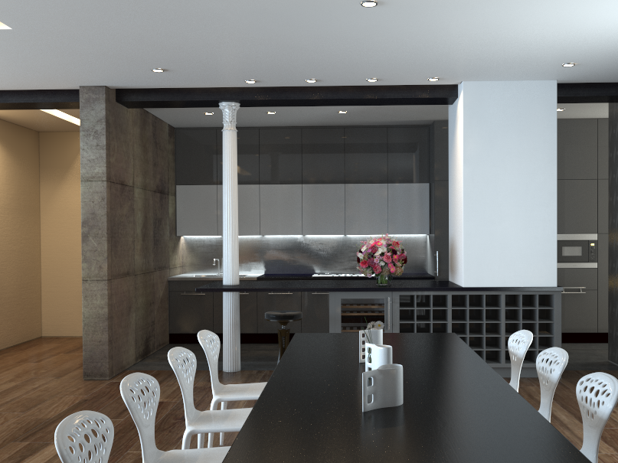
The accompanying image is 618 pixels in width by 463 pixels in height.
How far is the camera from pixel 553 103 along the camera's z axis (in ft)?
22.0

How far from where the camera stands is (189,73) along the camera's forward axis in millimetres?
6444

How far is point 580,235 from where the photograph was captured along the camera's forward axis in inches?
350

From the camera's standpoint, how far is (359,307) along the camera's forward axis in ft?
22.6

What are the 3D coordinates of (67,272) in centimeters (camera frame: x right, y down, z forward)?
(-352, 59, 1000)

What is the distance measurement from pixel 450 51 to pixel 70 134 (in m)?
6.35

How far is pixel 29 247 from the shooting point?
969cm

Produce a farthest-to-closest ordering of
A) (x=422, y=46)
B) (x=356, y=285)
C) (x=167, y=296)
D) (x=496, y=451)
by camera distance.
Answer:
1. (x=167, y=296)
2. (x=356, y=285)
3. (x=422, y=46)
4. (x=496, y=451)

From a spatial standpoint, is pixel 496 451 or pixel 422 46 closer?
pixel 496 451

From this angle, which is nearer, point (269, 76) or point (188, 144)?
point (269, 76)

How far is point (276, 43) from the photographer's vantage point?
17.9ft

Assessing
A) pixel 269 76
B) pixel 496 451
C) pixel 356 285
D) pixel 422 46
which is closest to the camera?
pixel 496 451

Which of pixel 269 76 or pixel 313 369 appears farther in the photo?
pixel 269 76

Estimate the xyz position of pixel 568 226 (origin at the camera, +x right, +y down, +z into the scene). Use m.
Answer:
(3.45, -0.07, 8.91)

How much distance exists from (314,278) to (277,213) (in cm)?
113

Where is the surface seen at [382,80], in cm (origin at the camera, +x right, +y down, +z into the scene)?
(73, -150, 675)

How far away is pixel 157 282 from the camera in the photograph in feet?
28.7

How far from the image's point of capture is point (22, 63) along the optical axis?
20.1 ft

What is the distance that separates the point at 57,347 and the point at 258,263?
9.63 ft

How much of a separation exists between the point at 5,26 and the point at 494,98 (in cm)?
440

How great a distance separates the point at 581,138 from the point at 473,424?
23.8 feet

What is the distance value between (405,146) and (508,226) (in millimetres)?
3024

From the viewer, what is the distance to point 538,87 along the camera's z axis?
673cm
